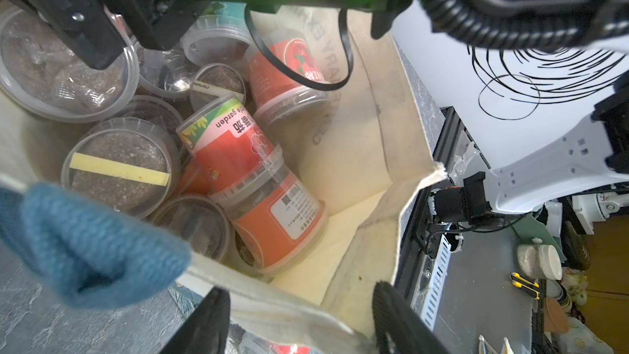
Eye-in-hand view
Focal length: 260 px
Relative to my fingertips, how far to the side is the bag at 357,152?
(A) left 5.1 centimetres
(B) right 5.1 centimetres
(B)
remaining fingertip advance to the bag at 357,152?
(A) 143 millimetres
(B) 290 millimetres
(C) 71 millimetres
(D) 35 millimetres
(A)
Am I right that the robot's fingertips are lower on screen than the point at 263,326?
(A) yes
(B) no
(B)
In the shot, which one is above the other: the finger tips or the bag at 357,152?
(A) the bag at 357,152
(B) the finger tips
(A)
